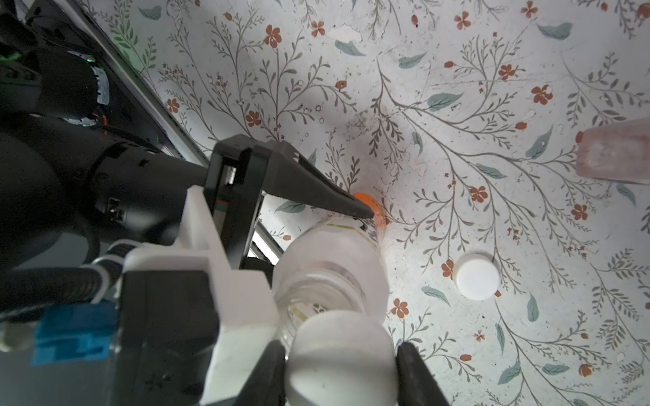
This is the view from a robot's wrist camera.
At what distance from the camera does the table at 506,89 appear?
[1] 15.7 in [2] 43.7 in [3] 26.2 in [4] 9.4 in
[4]
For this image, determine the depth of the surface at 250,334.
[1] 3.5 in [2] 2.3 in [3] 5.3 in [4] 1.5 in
[1]
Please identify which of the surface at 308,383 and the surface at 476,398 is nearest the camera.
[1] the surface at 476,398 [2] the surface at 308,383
[2]
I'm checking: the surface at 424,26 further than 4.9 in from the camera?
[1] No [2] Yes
[2]
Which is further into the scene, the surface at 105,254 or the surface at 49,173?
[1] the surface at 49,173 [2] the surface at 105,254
[1]
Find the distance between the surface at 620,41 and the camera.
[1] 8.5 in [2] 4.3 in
[1]
